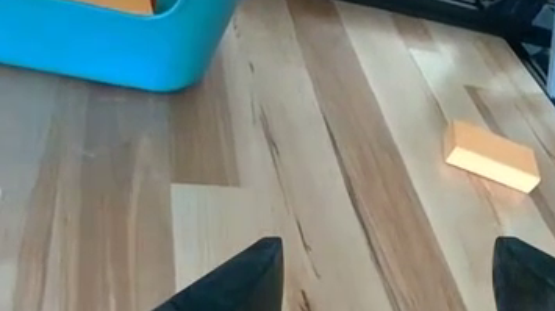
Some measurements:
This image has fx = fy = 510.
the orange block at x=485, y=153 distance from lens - 0.313 meters
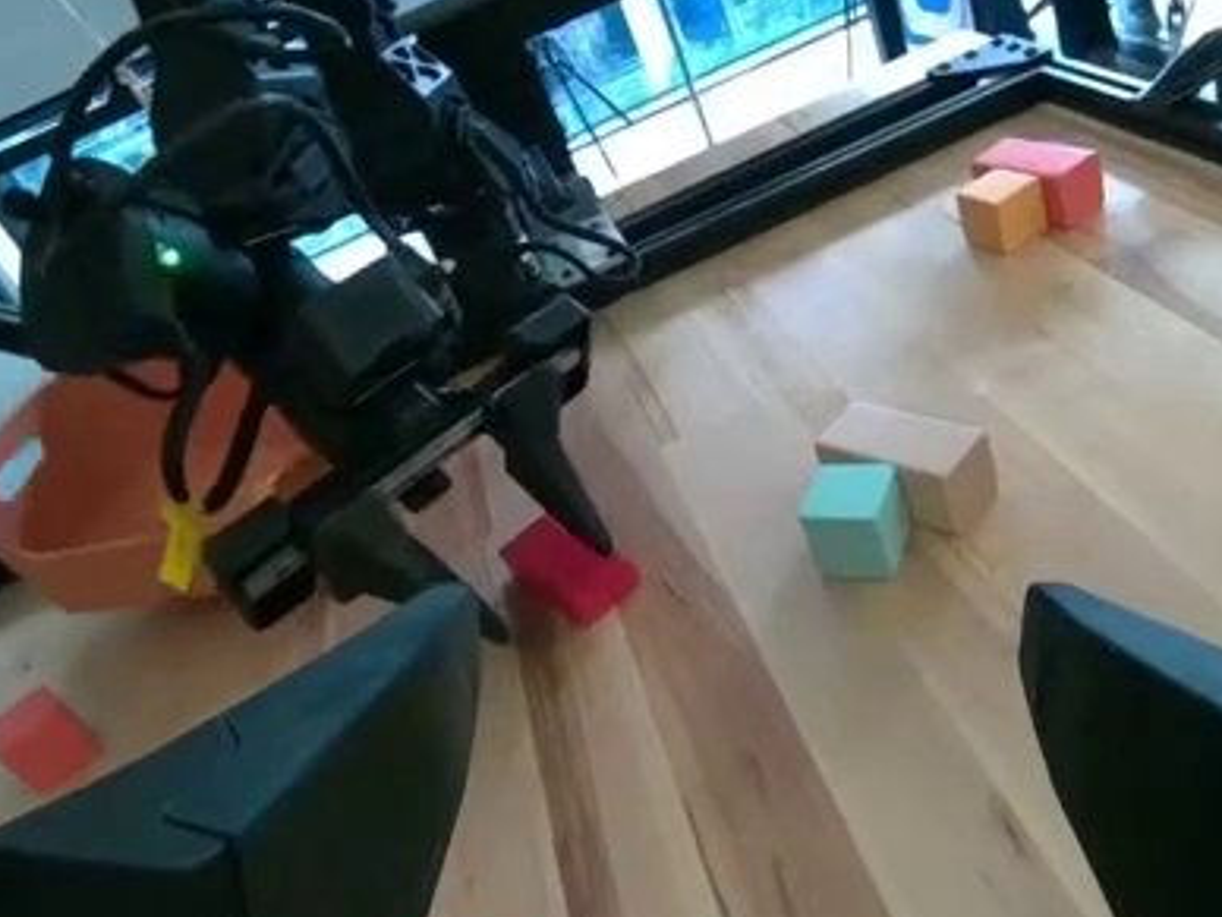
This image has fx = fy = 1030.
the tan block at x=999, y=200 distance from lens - 0.503 meters
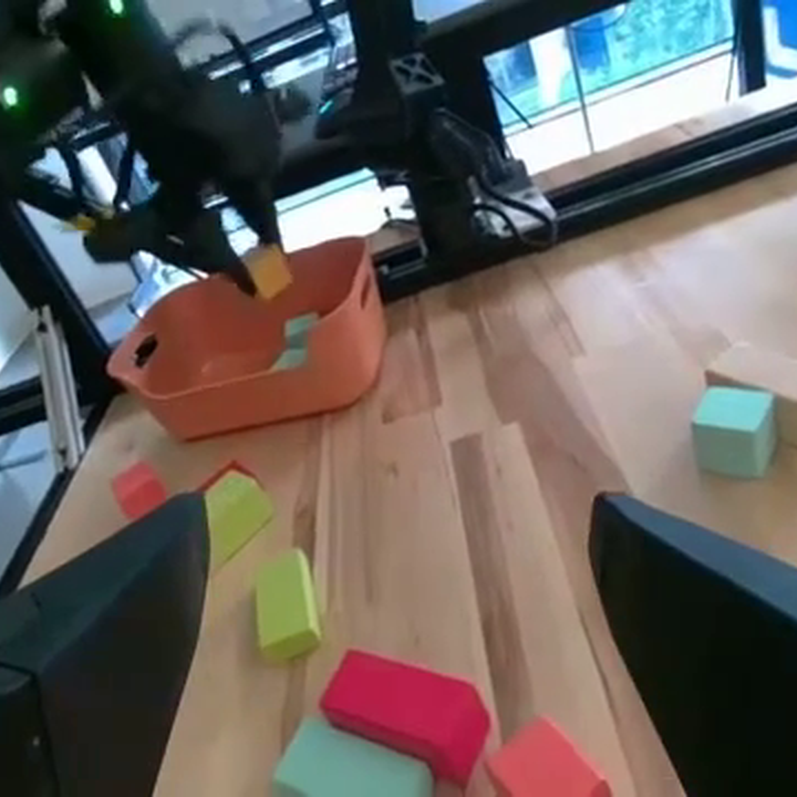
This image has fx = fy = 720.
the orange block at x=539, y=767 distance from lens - 0.243 meters
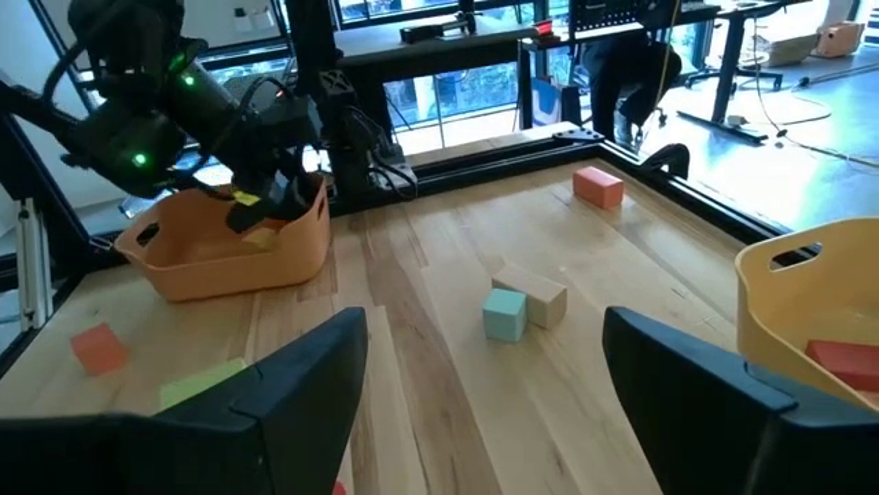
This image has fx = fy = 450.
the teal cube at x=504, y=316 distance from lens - 0.360 meters
